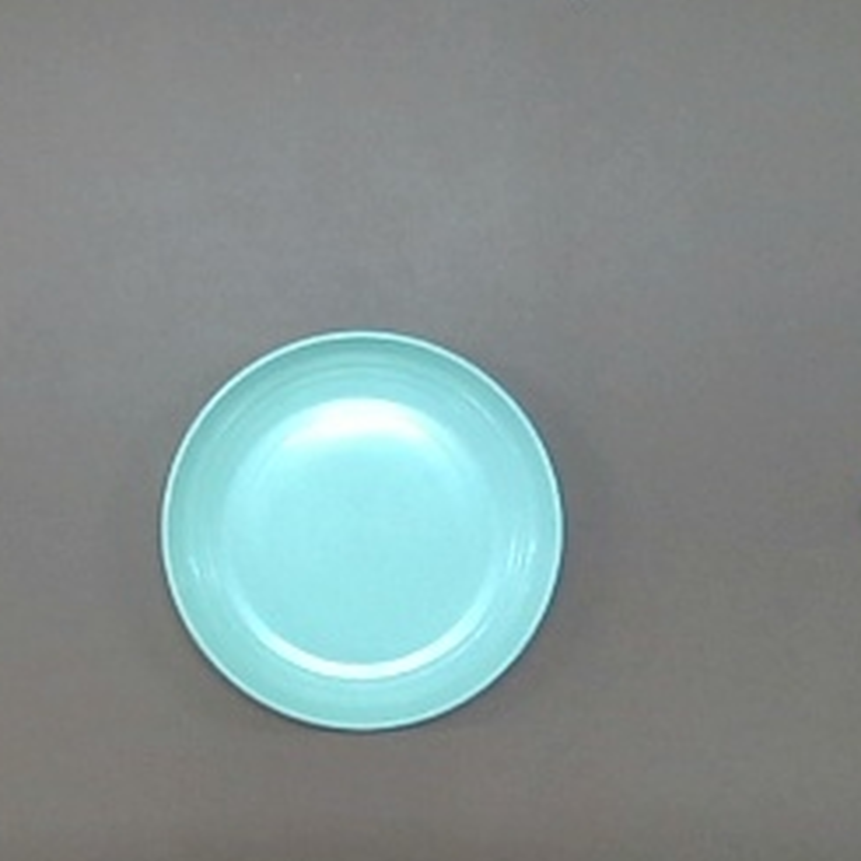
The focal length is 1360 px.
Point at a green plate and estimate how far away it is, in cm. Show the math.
Pixel: (362, 502)
Edge pixels: (222, 669), (502, 389)
Apparent size = √((502 − 222)² + (669 − 389)²) = 396 px
True size ≈ 19.6 cm
Distance = focal length × true size ÷ apparent size = 1360 × 19.6 ÷ 396 = 67.3 cm
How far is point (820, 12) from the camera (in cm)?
67.8
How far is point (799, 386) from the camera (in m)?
0.68
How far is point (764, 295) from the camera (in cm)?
68.3
